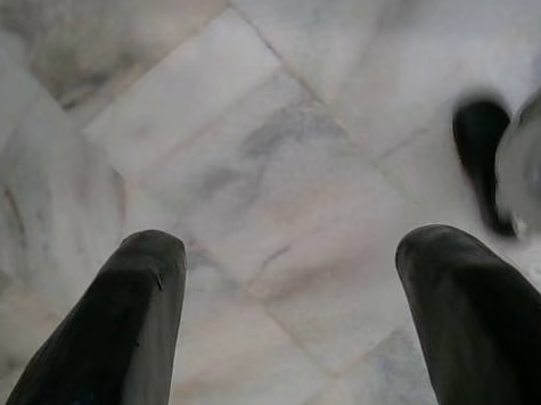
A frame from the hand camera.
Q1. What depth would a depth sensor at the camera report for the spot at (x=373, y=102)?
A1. 23.9 in

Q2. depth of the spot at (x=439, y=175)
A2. 23.9 in

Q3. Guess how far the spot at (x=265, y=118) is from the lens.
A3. 25.3 in

